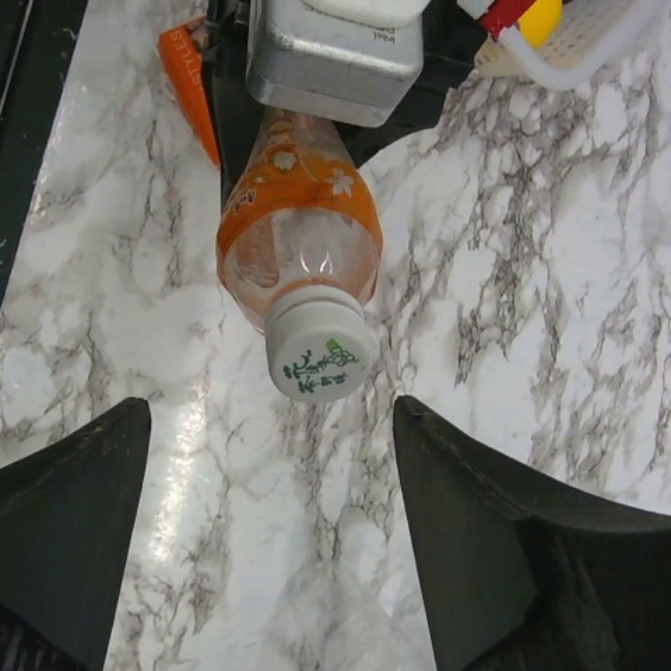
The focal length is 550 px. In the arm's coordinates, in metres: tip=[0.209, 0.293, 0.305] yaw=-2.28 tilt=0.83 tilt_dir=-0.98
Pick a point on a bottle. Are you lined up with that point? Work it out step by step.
Bottle: pixel (298, 238)
Spot straight below the gripper: (179, 335)
Error right in the image: about 0.015 m
Error up in the image: about 0.048 m
Image right, in the arm's axes = (cos(yaw), sin(yaw)) = (cos(-2.28), sin(-2.28)) = (-0.651, -0.759)
Image up, in the arm's axes = (-sin(yaw), cos(yaw)) = (0.759, -0.651)
Move = error right * image right + error up * image up = 0.015 * (-0.651, -0.759) + 0.048 * (0.759, -0.651) = (0.027, -0.043) m
New position = tip + move = (0.209, 0.293) + (0.027, -0.043) = (0.236, 0.250) m
Distance to move = sqrt(0.027^2 + (-0.043)^2) = 0.051 m
Lined up (within 0.02 m)? 0.051 >= 0.02, so no
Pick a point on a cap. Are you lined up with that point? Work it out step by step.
Cap: pixel (320, 348)
Spot straight below the gripper: (179, 335)
Error right in the image: about 0.013 m
Error up in the image: about 0.017 m, ignoring height (the point only appears below the landing spot because of the viewpoint)
Image right, in the arm's axes = (cos(yaw), sin(yaw)) = (cos(-2.28), sin(-2.28)) = (-0.651, -0.759)
Image up, in the arm's axes = (-sin(yaw), cos(yaw)) = (0.759, -0.651)
Move = error right * image right + error up * image up = 0.013 * (-0.651, -0.759) + 0.017 * (0.759, -0.651) = (0.004, -0.021) m
New position = tip + move = (0.209, 0.293) + (0.004, -0.021) = (0.213, 0.272) m
Distance to move = sqrt(0.004^2 + (-0.021)^2) = 0.021 m
Lined up (within 0.02 m)? 0.021 >= 0.02, so no
